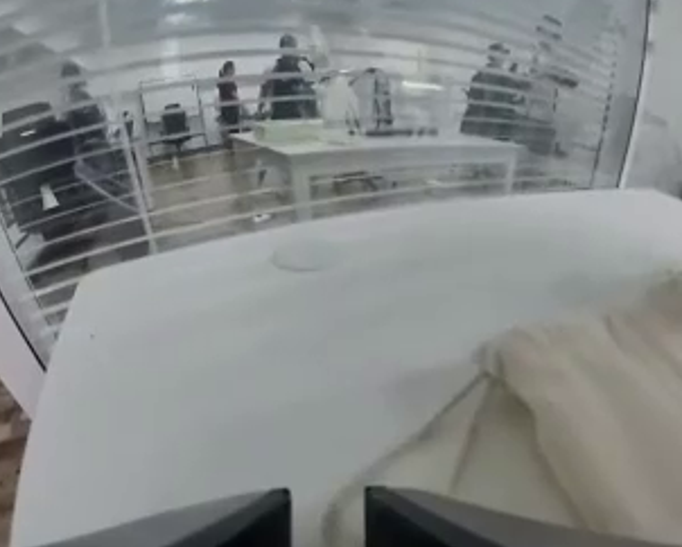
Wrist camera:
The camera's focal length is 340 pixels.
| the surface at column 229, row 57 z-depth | 30 centimeters |
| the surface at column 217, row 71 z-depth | 30 centimeters |
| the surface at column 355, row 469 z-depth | 12 centimeters |
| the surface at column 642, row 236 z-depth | 39 centimeters |
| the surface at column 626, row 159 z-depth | 65 centimeters |
